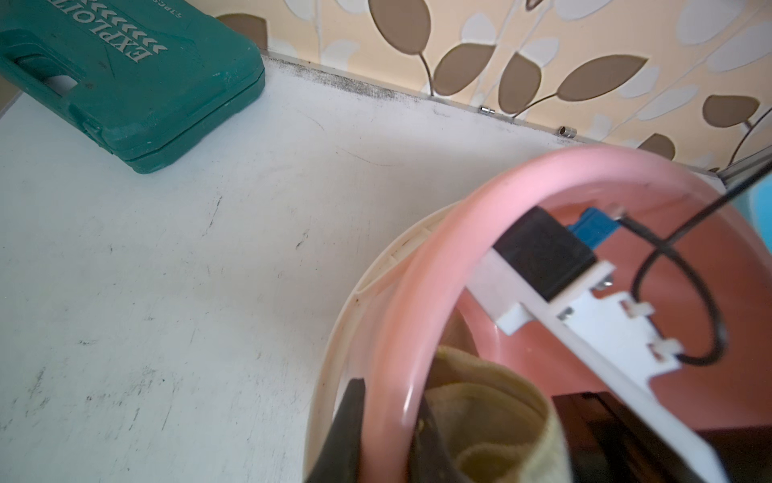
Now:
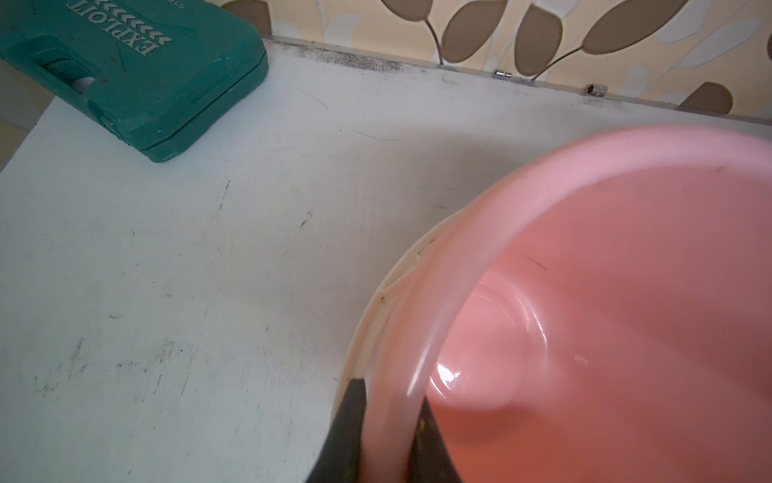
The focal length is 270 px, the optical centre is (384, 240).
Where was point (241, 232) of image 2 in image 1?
[232, 251]
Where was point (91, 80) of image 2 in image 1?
[71, 81]
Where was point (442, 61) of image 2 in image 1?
[432, 93]
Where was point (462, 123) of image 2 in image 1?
[452, 153]
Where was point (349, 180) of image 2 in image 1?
[345, 203]
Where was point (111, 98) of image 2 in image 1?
[98, 104]
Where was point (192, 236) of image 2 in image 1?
[178, 255]
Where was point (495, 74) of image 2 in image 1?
[480, 109]
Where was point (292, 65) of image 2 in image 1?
[289, 83]
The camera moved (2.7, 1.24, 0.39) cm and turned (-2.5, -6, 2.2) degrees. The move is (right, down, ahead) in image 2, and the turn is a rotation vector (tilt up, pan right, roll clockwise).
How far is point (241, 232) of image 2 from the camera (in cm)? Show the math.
Same point in image 1: (232, 251)
Lens distortion: small
Without the rotation = (232, 251) rotated by (2.5, 6, -2.2) degrees = (268, 244)
Parallax in x = 268 - 241 = 27 px
Pixels from centre = 268 - 384 = -116 px
Depth = (focal length * move right - pixels from centre * move ahead) / parallax = (270 * 2.7 - (-116) * 0.39) / 27 = (729 - (-45.24)) / 27 = 774.24 / 27 = 28.7 cm
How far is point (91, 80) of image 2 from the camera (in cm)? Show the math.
Same point in image 1: (71, 81)
Lens distortion: small, but non-square pixels can throw off triangulation
Depth ~ 29.6 cm
